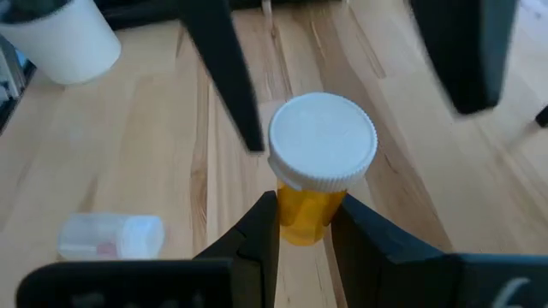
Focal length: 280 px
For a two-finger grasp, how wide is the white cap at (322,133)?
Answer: 26 millimeters
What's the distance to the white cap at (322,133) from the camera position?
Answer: 70 millimeters
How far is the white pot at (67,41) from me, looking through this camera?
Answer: 296 millimeters
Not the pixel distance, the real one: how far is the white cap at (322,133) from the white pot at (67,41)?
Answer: 350 millimeters
